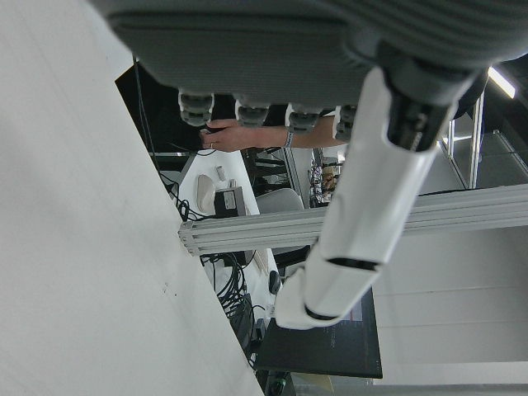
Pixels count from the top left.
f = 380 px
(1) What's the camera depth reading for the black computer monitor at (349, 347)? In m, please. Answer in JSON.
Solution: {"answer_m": 1.037}
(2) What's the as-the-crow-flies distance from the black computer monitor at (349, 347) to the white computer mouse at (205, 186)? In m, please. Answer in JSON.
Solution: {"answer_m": 0.588}
